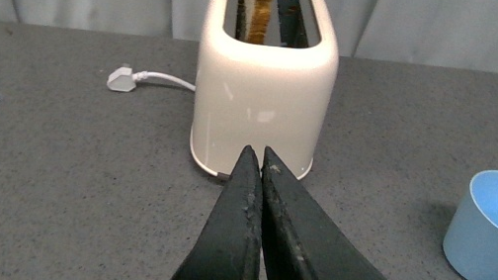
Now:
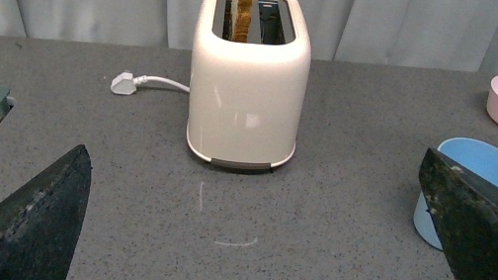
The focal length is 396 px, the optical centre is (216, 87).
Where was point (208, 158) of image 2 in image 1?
[215, 172]
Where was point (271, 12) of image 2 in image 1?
[290, 4]
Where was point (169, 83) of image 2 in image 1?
[172, 80]
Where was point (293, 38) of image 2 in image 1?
[318, 39]
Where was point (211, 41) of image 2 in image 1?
[222, 40]
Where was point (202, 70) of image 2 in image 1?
[210, 73]
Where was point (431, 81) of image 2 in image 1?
[460, 84]
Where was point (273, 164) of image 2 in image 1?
hidden
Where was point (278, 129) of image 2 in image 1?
[295, 143]
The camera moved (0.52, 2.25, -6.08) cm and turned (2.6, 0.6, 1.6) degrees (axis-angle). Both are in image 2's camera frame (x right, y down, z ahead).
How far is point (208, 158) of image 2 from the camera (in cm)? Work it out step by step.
In image 1: (215, 172)
Lens distortion: small
Corrected for the turn = (215, 172) rotated by (-2.6, -0.6, -1.6) degrees = (213, 191)
Parallax in y = 191 - 158 = 33 px
Pixels from centre = 191 - 87 = 104 px
Depth = (focal length * move down - pixels from centre * move ahead) / parallax = (396 * 2.25 - 104 * (-6.08)) / 33 = (891 - (-632.32)) / 33 = 1523.32 / 33 = 46.2 cm
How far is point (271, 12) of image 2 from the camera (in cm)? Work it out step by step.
In image 1: (290, 4)
Lens distortion: small
Corrected for the turn = (290, 4) rotated by (-2.6, -0.6, -1.6) degrees = (283, 21)
Parallax in x = 283 - 271 = 12 px
Pixels from centre = 283 - 216 = 67 px
Depth = (focal length * move right - pixels from centre * move ahead) / parallax = (396 * 0.52 - 67 * (-6.08)) / 12 = (205.92 - (-407.36)) / 12 = 613.28 / 12 = 51.1 cm
